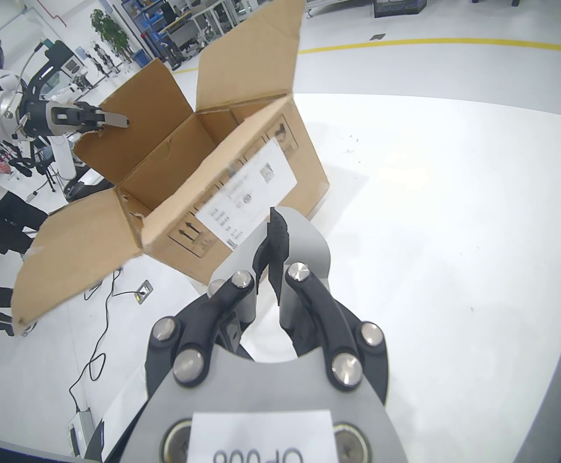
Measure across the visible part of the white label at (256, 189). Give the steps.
Actual size ≈ 12.6 cm
Endpoints: (213, 233), (286, 159)
Size in the image = sqrt((286 - 213)^2 + (233 - 159)^2) = 104 px
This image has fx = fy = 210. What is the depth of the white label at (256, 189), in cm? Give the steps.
Depth = focal length * actual size / size in the image = 210 * 12.6 / 104 = 25.4 cm
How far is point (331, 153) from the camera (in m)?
0.439
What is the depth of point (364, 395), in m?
0.054
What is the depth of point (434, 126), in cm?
36.8
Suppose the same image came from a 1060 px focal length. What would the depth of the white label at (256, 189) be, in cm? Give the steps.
Depth = focal length * actual size / size in the image = 1060 * 12.6 / 104 = 128.4 cm
